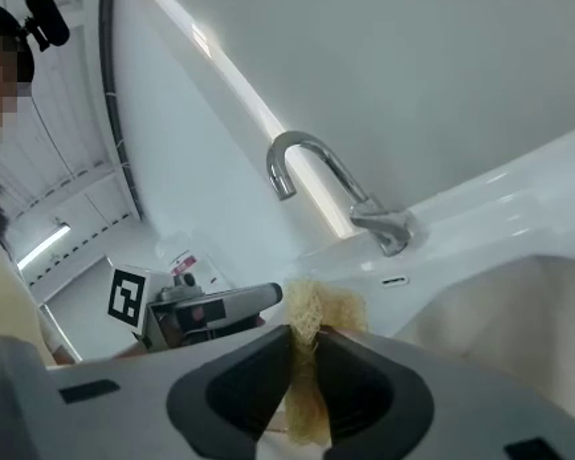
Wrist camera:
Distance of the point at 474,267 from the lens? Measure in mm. 187
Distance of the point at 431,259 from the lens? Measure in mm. 236
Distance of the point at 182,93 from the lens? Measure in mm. 600
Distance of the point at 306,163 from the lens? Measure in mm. 618
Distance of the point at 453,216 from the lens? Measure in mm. 256
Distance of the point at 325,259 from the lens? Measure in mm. 497
